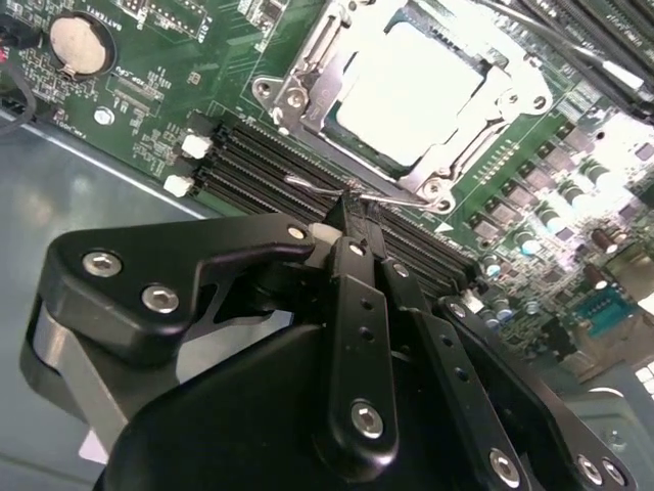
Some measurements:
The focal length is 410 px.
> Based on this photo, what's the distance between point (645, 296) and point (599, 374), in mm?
I get 51 mm.
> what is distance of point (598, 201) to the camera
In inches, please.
About 7.2 in from the camera.
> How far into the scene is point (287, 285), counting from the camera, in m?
Close to 0.109 m.
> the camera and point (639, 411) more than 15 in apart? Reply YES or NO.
NO
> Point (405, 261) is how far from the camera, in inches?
Looks like 8.0 in.
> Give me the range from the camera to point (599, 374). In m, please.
Around 0.204 m.
